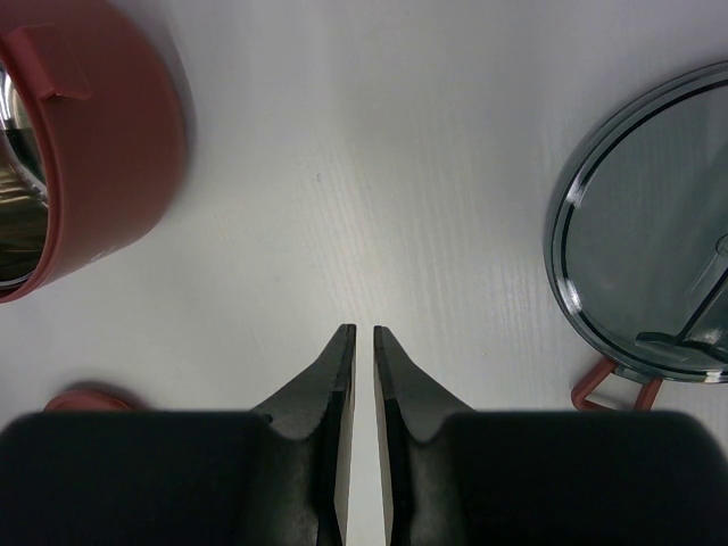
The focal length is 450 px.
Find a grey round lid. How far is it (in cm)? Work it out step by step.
Position in the image: (638, 233)
Edges: (637, 100), (637, 370)
Size in pixels = 370 - 100 = 270 px
Actual size: about 12.6 cm
Depth = focal length * actual size / size in pixels = 450 * 12.6 / 270 = 21.0 cm
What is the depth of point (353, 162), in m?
0.227
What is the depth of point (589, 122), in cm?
19.4
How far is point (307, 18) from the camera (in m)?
0.206
